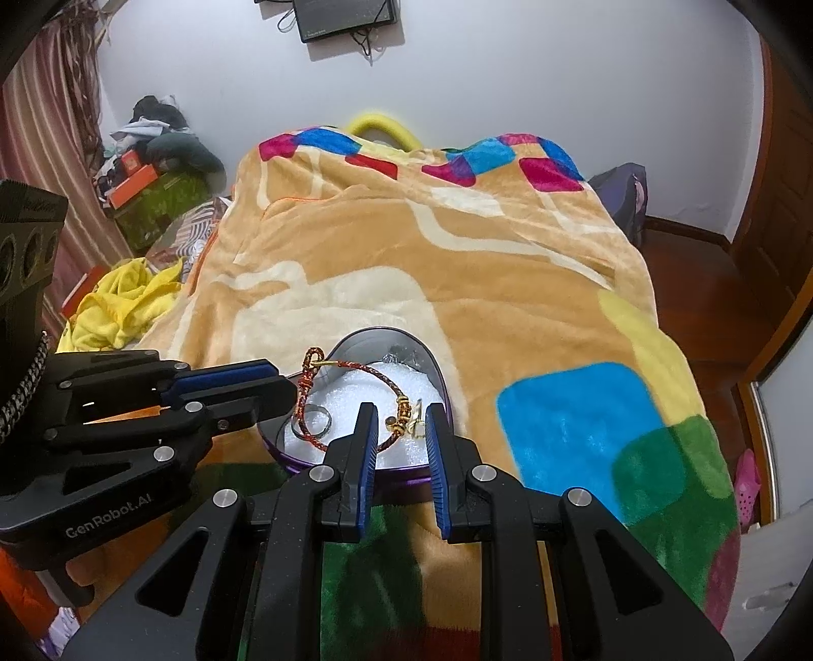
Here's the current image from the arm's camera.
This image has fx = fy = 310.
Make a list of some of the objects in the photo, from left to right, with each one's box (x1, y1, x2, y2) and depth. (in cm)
1. colorful patterned blanket: [141, 128, 739, 661]; 20.7 cm
2. purple heart-shaped box: [258, 327, 454, 504]; 12.2 cm
3. dark backpack: [589, 163, 648, 248]; 91.7 cm

